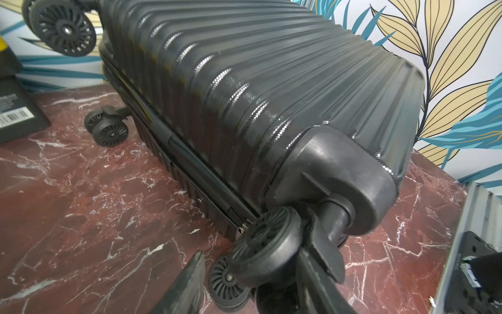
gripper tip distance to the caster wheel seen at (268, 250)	13 mm
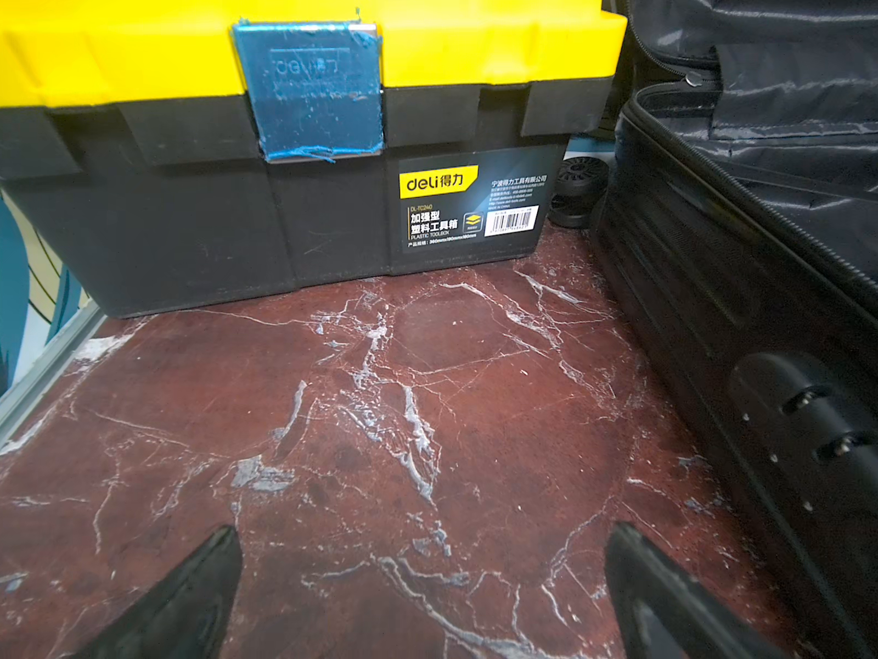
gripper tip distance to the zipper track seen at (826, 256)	166 mm
